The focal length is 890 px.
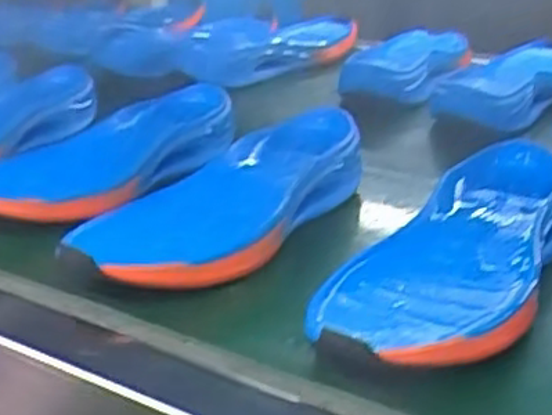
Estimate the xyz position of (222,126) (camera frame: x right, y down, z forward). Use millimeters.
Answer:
(-42, -64, 701)

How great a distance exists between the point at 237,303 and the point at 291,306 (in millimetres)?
31

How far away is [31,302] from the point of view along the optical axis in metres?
0.50

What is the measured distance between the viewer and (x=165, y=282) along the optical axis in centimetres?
48.8

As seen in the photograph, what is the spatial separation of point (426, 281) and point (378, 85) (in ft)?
1.22

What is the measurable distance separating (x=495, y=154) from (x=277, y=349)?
210 millimetres

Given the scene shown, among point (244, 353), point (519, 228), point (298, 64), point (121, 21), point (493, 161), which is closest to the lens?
point (244, 353)

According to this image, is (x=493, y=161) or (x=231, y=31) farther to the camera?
(x=231, y=31)

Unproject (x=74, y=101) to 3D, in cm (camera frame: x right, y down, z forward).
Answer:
(-17.2, -9.0, 76.6)

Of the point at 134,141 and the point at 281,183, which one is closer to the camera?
the point at 281,183

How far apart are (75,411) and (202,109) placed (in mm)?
322

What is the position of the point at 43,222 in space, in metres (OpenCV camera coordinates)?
(-0.150, 0.009, 0.581)

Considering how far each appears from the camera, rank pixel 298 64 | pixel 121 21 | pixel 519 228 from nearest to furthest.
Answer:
1. pixel 519 228
2. pixel 298 64
3. pixel 121 21

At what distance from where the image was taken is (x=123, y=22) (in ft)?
3.47

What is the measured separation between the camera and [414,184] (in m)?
0.69

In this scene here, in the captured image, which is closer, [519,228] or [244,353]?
[244,353]

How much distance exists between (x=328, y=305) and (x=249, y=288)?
83mm

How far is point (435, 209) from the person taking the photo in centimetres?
51.6

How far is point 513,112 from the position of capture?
0.74 metres

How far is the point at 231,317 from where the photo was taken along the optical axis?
481 mm

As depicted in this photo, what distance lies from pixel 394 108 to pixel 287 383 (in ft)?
1.39

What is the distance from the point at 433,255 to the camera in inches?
18.91

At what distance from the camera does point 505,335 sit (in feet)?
1.36
